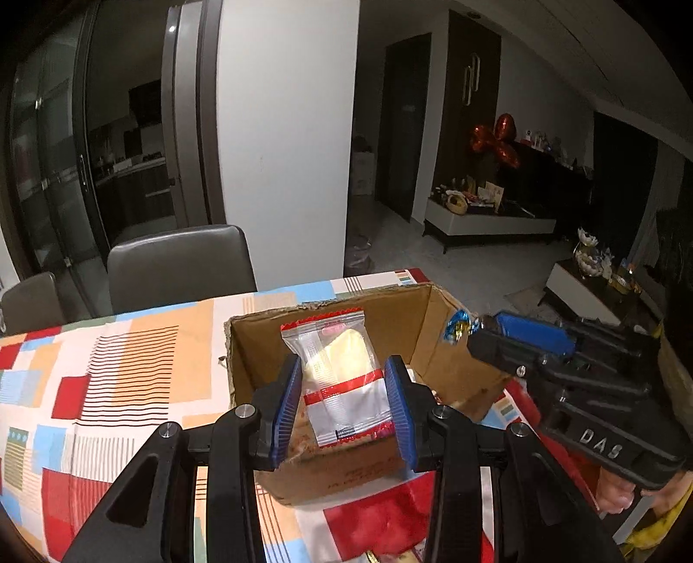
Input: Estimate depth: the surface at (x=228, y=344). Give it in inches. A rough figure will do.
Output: 8 inches
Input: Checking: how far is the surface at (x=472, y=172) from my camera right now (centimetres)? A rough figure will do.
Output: 215 centimetres
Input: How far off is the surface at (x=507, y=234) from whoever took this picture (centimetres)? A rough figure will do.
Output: 244 centimetres
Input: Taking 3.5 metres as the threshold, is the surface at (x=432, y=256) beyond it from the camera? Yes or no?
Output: no
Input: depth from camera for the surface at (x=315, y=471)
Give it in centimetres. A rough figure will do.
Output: 15 centimetres
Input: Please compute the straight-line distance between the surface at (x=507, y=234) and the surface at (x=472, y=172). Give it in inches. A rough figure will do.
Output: 32 inches
